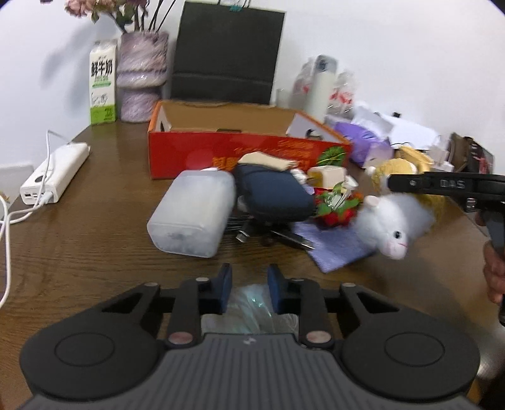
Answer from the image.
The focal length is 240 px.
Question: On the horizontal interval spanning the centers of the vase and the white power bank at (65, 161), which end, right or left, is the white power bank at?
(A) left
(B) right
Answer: A

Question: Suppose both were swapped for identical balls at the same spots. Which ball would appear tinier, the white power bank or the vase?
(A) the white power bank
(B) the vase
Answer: B

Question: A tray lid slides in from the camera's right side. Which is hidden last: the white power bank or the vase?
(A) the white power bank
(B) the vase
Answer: A

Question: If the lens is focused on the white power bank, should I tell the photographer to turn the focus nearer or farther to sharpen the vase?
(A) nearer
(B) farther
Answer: B

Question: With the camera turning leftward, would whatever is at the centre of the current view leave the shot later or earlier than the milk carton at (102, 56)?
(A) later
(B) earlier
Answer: B

